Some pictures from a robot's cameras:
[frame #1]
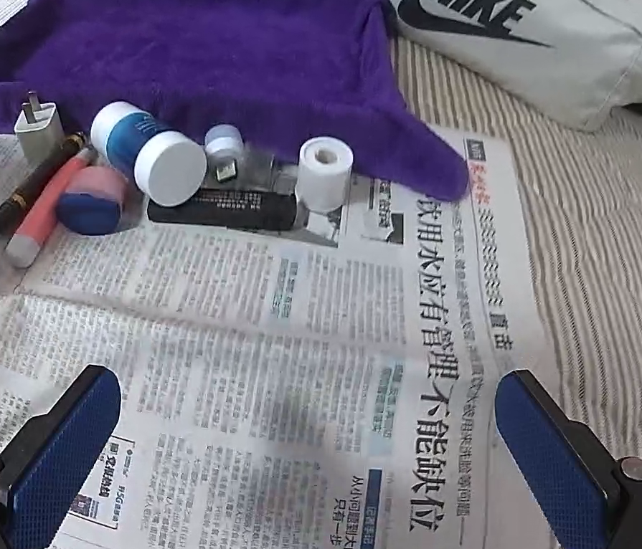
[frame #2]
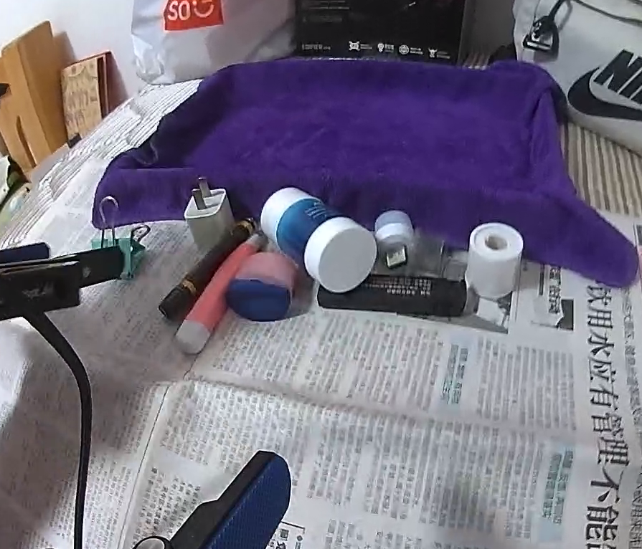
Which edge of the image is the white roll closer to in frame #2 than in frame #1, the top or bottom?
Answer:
bottom
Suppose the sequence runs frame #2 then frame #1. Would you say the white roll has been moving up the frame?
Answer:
yes
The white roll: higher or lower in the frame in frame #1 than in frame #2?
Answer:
higher
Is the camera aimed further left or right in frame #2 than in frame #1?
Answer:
left
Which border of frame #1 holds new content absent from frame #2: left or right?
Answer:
right
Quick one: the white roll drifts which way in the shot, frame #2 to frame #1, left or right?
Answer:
left
